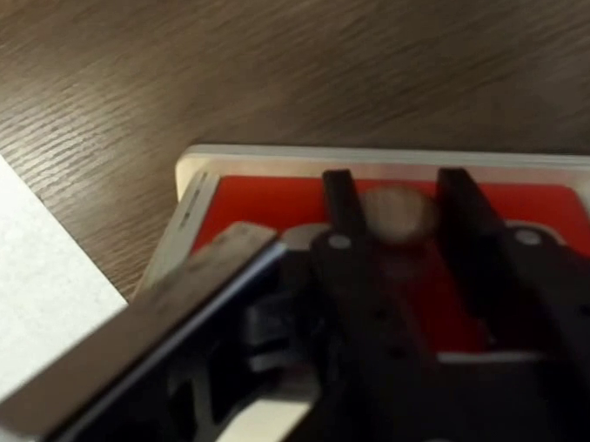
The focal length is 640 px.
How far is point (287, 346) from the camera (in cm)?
12.5
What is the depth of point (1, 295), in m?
1.281
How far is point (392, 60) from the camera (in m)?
0.206
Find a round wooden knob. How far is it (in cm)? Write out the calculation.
Pixel: (402, 212)
Edge pixels: (396, 185), (404, 243)
Size in pixels = sqrt((404 - 396)^2 + (243 - 185)^2) = 59 px
Real size ≈ 1.6 cm
Depth = focal length * real size / size in pixels = 640 * 1.6 / 59 = 17.4 cm
